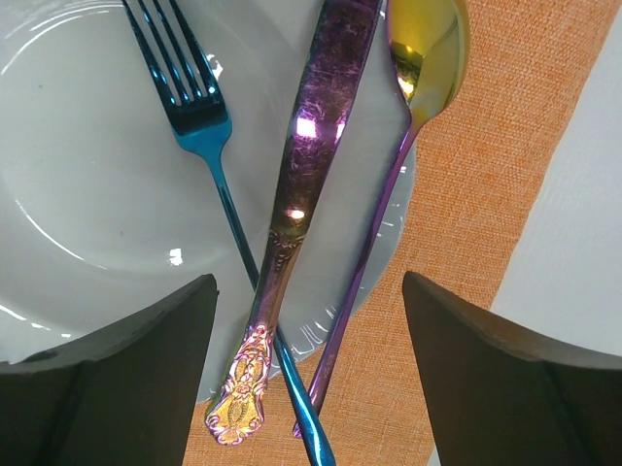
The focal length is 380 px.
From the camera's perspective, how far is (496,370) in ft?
0.248

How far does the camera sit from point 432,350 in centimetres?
11.4

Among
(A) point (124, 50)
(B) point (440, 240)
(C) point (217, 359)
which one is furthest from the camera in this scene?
(B) point (440, 240)

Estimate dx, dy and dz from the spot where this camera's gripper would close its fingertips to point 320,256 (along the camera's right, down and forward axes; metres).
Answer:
(0.005, -0.010, 0.003)

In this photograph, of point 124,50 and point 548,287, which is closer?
point 124,50

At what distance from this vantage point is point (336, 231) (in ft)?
0.491

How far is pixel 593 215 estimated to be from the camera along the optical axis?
0.221 meters

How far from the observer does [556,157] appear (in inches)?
7.70

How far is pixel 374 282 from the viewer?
15.9 cm

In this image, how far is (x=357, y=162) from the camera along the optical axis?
5.46 inches

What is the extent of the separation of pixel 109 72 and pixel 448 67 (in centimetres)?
12.4

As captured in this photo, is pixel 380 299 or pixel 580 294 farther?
pixel 580 294

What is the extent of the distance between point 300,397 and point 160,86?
0.448ft

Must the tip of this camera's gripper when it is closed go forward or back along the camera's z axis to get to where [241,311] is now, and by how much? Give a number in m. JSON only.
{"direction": "forward", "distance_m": 0.030}

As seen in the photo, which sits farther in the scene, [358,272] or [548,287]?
[548,287]

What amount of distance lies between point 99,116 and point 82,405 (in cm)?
12.3

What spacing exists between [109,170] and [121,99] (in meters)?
0.029

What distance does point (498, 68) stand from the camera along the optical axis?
0.543 feet

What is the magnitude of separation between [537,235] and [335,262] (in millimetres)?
135

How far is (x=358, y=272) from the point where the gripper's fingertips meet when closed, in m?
0.021

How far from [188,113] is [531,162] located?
0.531 ft

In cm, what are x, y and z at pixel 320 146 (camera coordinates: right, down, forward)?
(0.3, -3.2, 13.0)

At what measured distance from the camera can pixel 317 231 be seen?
5.85 inches

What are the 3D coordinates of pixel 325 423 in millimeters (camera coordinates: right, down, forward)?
(8, 113, 230)

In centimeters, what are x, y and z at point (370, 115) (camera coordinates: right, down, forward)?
(2.0, -4.3, 13.1)

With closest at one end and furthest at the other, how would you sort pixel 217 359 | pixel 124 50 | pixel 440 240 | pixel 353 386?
pixel 124 50 < pixel 217 359 < pixel 440 240 < pixel 353 386

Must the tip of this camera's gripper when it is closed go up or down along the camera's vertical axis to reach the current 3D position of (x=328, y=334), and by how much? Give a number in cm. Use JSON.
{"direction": "down", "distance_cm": 2.4}
